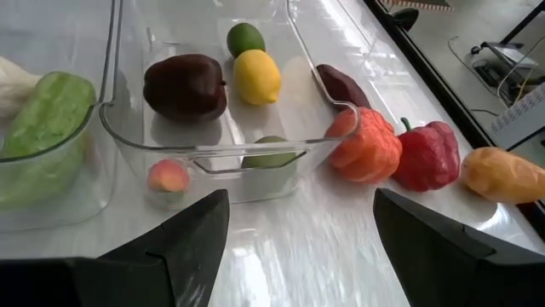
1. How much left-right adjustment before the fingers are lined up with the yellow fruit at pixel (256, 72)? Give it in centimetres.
Should be 3.0 centimetres to the left.
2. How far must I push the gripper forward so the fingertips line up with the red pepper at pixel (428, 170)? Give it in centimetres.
Around 17.3 centimetres forward.
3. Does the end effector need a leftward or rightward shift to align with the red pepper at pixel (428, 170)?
It's right for the red pepper at pixel (428, 170).
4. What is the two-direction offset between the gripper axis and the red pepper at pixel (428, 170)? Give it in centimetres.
Go 15.2 centimetres to the right and 6.2 centimetres down.
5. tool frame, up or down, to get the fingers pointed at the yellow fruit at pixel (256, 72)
Move the gripper up.
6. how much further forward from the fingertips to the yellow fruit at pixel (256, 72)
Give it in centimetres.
21.8 centimetres or so.
